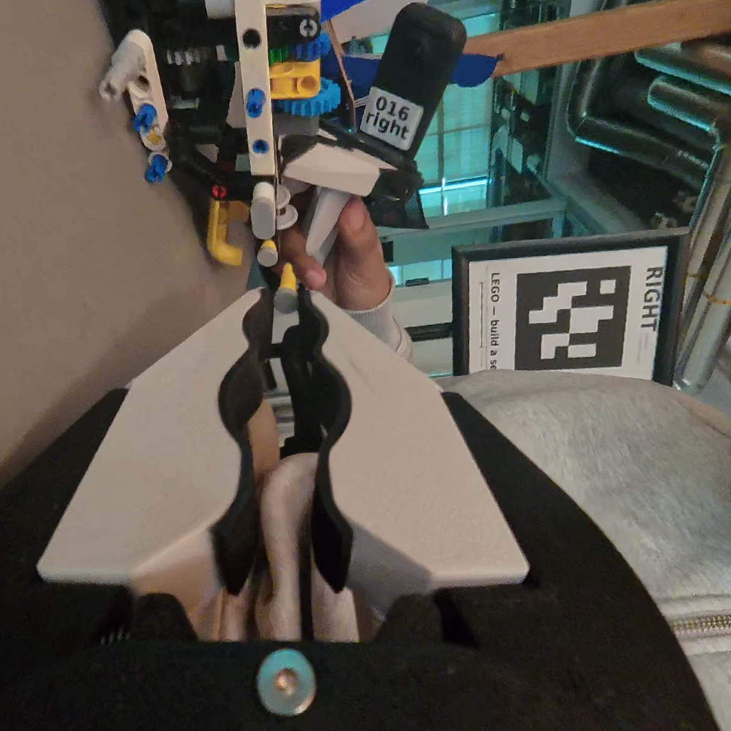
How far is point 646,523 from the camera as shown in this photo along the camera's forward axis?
0.289 m

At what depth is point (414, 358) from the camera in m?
2.873

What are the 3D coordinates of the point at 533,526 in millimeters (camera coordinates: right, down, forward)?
(22, 22, 76)

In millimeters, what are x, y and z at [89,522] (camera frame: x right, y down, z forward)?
(-40, 22, 66)

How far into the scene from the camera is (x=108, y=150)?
124 mm

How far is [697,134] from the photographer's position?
2951mm

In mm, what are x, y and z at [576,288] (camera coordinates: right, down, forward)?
(289, -114, 758)

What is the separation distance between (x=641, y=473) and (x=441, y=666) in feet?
0.979

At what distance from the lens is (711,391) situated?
10.249ft

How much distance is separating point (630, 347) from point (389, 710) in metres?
0.832

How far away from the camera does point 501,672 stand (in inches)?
2.17

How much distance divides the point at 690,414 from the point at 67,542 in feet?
1.258

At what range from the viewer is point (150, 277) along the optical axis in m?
0.144

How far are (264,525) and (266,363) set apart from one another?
19.6 centimetres

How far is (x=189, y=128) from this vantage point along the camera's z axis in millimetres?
156

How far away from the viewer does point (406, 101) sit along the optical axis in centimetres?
32.7
